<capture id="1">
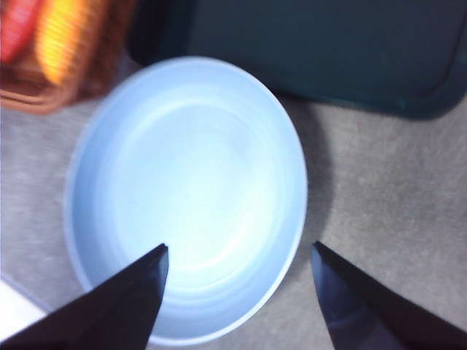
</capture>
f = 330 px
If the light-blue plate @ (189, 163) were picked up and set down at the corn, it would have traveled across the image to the left.
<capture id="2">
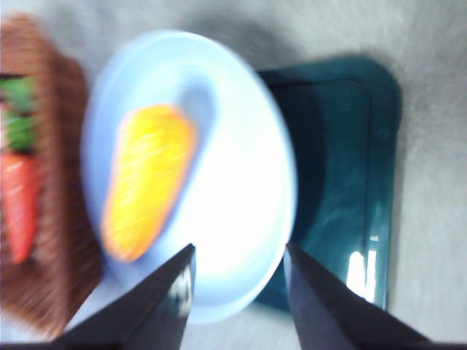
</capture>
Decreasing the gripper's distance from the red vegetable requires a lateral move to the left.
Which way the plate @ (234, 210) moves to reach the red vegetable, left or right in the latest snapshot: left.
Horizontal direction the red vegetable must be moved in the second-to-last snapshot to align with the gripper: right.
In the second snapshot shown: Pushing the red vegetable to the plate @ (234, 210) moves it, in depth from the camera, closer
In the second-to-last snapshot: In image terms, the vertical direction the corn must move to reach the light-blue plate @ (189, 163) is down.
